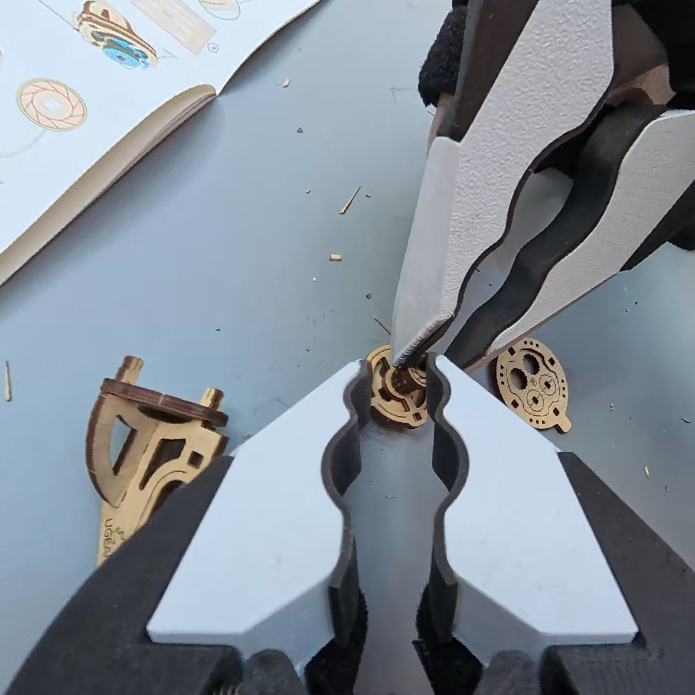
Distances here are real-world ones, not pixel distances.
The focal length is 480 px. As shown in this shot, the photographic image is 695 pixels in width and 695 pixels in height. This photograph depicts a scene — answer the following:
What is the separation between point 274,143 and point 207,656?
17.6 centimetres

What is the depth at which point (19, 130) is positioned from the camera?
0.459 ft

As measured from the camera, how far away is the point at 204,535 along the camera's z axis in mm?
78

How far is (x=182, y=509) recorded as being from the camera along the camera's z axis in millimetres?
84

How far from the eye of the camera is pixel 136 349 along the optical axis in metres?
0.142

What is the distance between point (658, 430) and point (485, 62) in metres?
0.202

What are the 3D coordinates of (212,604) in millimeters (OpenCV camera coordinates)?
(-19, 37, 66)

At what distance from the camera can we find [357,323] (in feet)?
0.576

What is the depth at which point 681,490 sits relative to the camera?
21.4 centimetres

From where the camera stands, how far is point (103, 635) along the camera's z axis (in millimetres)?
64

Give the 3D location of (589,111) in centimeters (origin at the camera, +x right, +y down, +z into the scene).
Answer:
(5.9, -5.6, 11.6)

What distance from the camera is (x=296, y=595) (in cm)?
6.5

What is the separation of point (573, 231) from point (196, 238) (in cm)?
11.5

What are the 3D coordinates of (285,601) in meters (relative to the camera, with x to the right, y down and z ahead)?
(-0.009, 0.037, 0.065)

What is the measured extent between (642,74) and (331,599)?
0.160m

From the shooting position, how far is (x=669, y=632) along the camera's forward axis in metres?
0.054
